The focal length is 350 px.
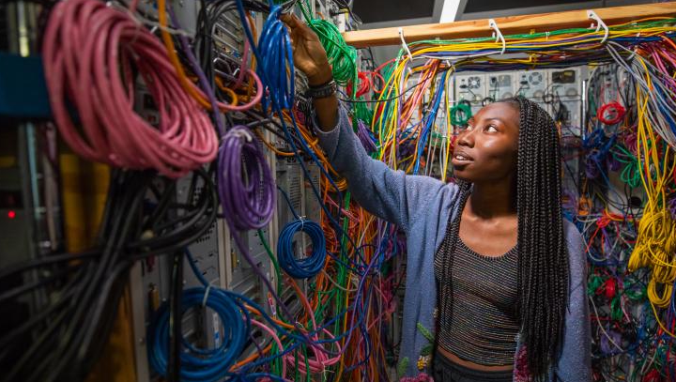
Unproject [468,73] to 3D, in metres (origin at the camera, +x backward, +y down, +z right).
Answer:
(-2.85, -0.96, 1.06)

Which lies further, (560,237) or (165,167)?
(560,237)

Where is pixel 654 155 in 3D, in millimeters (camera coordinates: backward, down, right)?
(-1772, -179, 1595)

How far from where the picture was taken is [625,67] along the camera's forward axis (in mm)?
1560

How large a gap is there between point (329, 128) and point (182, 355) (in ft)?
2.28

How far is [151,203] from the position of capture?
0.59 m

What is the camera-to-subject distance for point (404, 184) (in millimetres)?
1292

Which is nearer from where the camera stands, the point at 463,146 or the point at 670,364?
the point at 463,146

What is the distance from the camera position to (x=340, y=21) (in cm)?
197

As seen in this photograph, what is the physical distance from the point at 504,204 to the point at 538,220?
122 mm

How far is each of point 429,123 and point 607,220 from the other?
6.24 feet

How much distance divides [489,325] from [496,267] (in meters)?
0.19

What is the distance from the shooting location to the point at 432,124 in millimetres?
1691

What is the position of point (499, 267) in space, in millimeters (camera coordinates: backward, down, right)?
(-1133, 247, 523)

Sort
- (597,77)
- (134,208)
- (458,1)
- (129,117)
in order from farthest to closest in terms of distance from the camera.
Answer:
1. (458,1)
2. (597,77)
3. (134,208)
4. (129,117)

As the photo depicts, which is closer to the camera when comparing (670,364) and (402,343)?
(402,343)

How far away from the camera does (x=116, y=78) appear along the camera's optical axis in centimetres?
38

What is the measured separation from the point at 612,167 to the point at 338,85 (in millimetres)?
2331

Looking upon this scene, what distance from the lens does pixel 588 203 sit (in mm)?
2787

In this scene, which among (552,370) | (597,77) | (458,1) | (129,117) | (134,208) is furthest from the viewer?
(458,1)

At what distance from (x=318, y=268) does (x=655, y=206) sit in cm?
192

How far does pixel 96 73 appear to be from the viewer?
37 centimetres

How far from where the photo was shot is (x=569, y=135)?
108 inches
